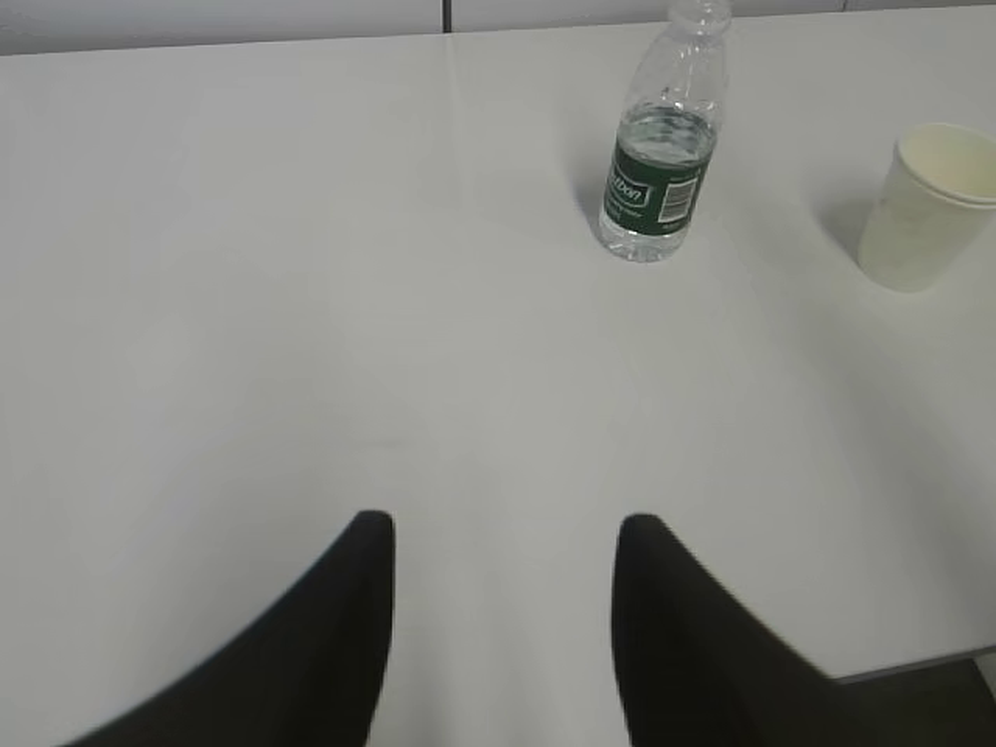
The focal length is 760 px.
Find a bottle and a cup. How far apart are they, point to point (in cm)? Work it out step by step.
Bottle: pixel (662, 156), depth ≈ 44.1 cm
Cup: pixel (932, 207), depth ≈ 43.7 cm
Offset across the image ≈ 15.5 cm
Depth offset = 44.1 − 43.7 = 0.4 cm
Straight-line distance = √(offset across the image² + depth offset²) = √(15.5² + 0.4²) = 15.5 cm
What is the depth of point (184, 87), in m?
0.652
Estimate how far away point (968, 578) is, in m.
0.365
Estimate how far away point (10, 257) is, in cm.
51.6
